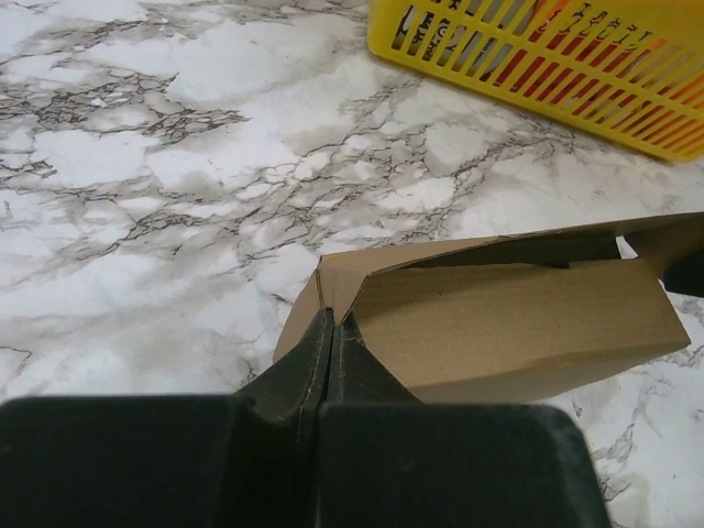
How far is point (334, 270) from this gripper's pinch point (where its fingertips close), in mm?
21

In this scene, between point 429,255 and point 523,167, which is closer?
point 429,255

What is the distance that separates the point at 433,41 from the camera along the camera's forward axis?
1.154 ft

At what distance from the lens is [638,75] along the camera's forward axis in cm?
36.5

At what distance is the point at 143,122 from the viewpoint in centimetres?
27.1

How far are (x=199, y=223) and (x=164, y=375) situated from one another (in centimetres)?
9.0

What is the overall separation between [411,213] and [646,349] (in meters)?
0.169

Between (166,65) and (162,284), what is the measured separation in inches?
6.54

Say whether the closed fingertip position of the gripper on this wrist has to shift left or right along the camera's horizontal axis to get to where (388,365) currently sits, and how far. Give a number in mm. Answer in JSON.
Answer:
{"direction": "right", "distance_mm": 18}

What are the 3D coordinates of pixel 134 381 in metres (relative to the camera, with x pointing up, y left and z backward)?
(-0.054, 0.107, -0.207)

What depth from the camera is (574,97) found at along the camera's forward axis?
15.47 inches

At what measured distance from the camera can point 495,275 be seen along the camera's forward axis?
18.6cm

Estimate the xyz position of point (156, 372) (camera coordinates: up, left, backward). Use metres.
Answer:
(-0.051, 0.098, -0.212)

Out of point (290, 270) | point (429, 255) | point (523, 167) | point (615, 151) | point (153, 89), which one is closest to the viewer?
point (429, 255)

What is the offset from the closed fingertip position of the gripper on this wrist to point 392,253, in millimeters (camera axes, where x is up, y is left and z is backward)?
(25, -20, -12)

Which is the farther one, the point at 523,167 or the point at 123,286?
the point at 523,167

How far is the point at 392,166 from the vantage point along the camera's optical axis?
0.328 meters

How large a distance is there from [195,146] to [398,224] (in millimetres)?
145

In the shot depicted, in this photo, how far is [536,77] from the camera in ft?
1.227

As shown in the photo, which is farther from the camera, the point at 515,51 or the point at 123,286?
the point at 515,51

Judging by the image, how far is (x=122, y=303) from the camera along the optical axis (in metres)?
0.221

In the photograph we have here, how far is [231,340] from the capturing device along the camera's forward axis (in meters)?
0.231

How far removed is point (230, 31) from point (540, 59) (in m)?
0.257

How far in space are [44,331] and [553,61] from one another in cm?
40.4

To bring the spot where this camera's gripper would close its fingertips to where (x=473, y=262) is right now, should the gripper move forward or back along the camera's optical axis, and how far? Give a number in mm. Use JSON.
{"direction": "forward", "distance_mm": 36}

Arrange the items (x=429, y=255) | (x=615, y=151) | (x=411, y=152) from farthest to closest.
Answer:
(x=615, y=151) → (x=411, y=152) → (x=429, y=255)

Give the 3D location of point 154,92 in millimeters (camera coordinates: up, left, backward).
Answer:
(117, 133, -284)
